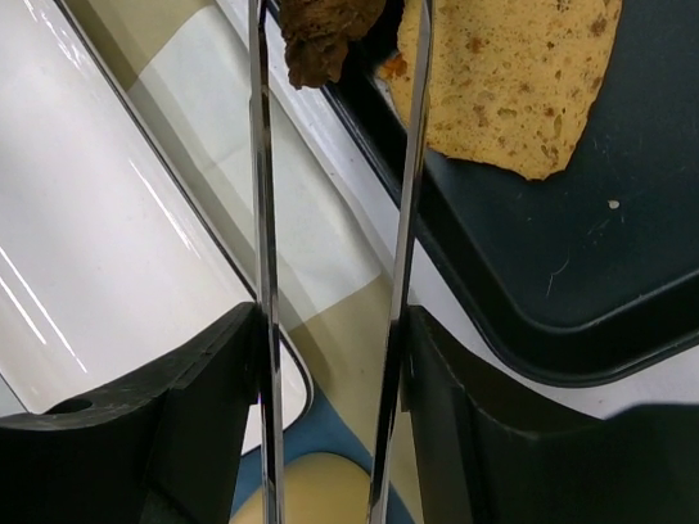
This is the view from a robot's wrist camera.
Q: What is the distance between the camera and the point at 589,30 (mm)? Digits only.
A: 171
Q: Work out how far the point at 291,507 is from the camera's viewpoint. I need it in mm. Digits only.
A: 214
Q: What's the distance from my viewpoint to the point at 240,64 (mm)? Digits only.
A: 215
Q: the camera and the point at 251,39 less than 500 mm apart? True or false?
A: true
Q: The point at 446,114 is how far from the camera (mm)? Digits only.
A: 187
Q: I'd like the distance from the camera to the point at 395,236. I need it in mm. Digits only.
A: 226
